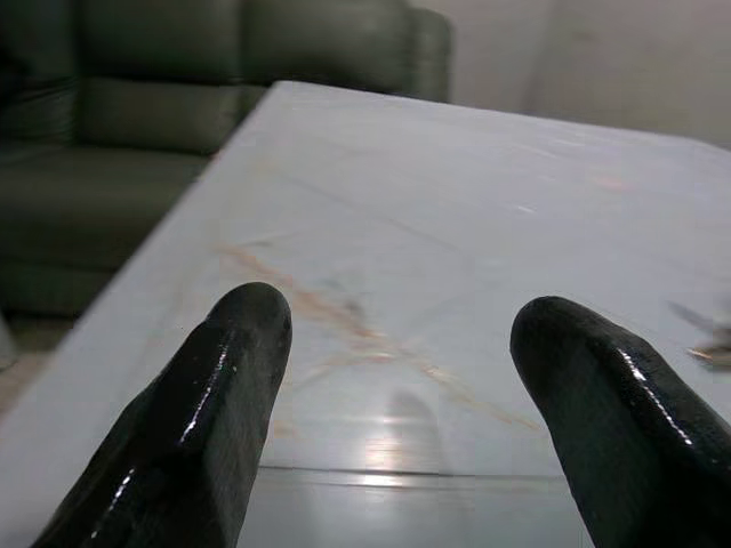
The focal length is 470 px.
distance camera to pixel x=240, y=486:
7.4 cm
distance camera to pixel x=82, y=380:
17.1 cm
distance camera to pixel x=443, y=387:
19.1 cm
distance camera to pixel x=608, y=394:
7.1 cm
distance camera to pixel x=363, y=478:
14.9 cm
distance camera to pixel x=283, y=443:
15.7 cm
